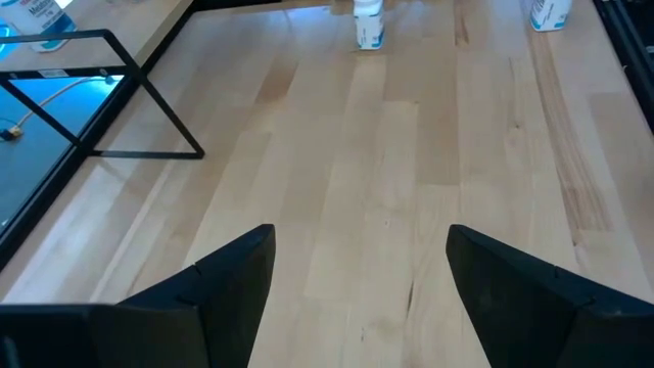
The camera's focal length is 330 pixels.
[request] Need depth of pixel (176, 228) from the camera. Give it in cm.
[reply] 38.4 centimetres, roughly.
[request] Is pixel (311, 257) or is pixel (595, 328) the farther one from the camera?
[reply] The more distant is pixel (311, 257).
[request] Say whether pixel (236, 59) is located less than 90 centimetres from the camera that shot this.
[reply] Yes
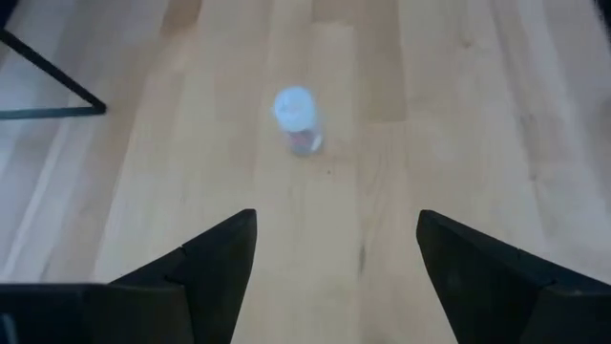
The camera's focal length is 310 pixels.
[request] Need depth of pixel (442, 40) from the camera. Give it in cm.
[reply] 31.2 centimetres, roughly.
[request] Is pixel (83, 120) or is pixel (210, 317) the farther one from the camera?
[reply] The more distant is pixel (83, 120).
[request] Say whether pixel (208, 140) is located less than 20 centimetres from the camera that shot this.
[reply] No
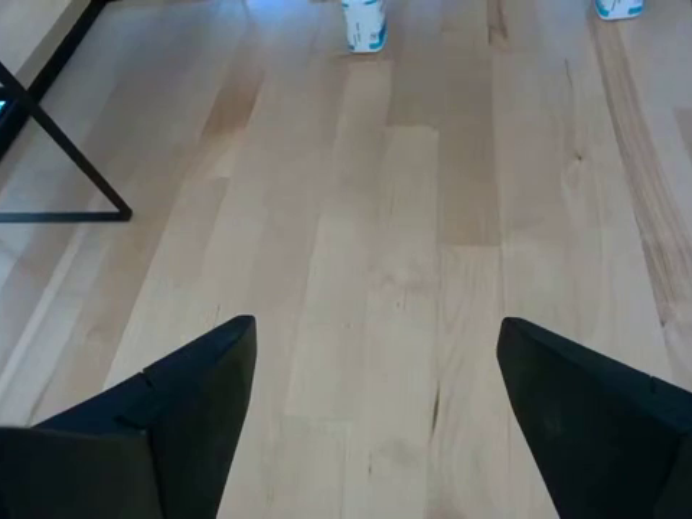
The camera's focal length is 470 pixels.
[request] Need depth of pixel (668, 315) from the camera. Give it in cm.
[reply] 29.9 centimetres, roughly.
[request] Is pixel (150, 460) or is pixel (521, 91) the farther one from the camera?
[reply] The more distant is pixel (521, 91).
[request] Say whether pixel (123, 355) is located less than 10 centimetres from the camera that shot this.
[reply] No
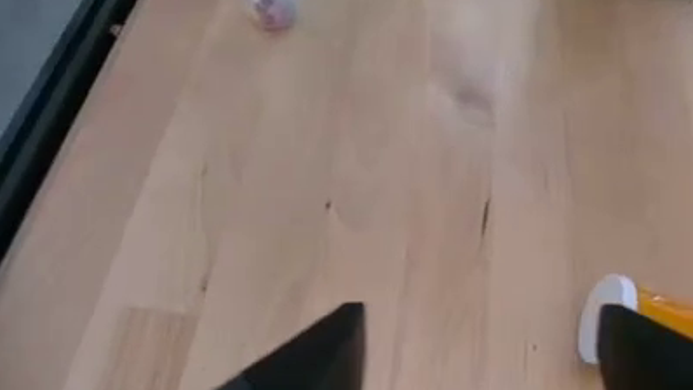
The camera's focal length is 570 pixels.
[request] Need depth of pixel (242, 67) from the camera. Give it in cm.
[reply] 36.7 centimetres, roughly.
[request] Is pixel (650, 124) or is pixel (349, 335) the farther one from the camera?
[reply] The more distant is pixel (650, 124).
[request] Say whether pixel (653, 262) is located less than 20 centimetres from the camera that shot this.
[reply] No
